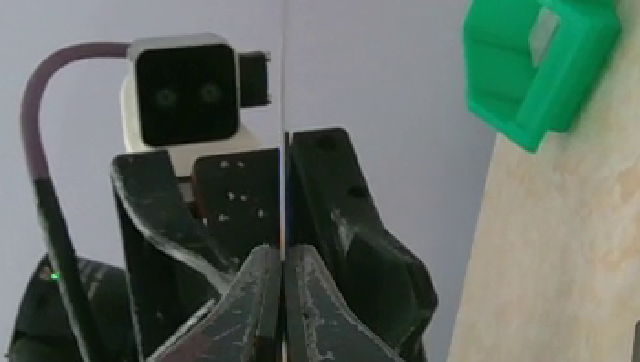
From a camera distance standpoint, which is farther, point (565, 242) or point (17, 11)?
point (17, 11)

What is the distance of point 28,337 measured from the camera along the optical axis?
1.108 ft

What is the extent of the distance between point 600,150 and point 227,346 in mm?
515

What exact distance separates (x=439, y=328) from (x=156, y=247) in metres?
0.632

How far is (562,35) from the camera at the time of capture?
22.69 inches

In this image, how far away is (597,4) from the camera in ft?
1.903

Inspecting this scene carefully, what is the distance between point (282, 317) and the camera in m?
0.110

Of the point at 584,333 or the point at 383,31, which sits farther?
the point at 383,31

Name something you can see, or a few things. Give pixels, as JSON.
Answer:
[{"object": "card", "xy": [284, 74]}]

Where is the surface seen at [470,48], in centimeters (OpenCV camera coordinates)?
(13.8, -12.2, 72.2)

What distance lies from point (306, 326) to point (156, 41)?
0.240 metres

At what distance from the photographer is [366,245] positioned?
23.1 centimetres

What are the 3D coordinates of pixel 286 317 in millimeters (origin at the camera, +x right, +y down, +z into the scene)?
(-5, 19, 109)

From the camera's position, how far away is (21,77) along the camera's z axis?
2.802ft

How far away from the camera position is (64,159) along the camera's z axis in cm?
85.1

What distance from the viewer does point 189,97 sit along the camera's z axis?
0.321 metres

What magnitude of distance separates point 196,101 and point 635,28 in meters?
0.365

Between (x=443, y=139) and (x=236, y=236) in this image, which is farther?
(x=443, y=139)
